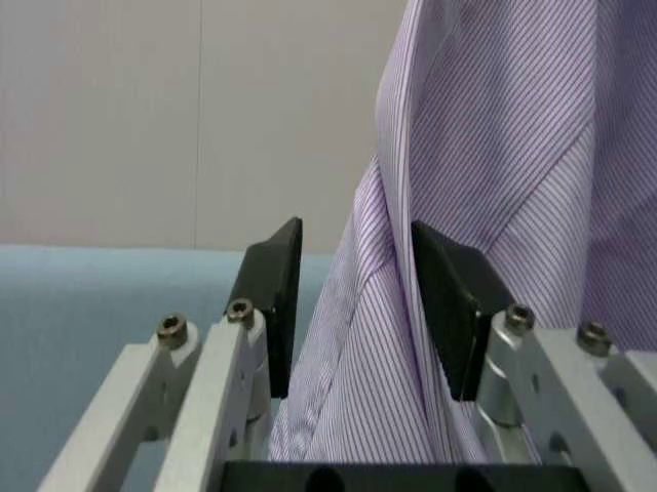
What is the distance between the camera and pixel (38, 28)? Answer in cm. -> I'd say 47.6 centimeters.
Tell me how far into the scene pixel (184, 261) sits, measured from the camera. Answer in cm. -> About 48.9 centimeters from the camera.
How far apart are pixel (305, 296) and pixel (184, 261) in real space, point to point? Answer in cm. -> My estimate is 18.9 centimeters.
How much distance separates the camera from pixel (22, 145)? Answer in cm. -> About 49.3 centimeters from the camera.
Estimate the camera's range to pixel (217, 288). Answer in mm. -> Depth: 481 millimeters.
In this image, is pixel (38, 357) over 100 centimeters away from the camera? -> no
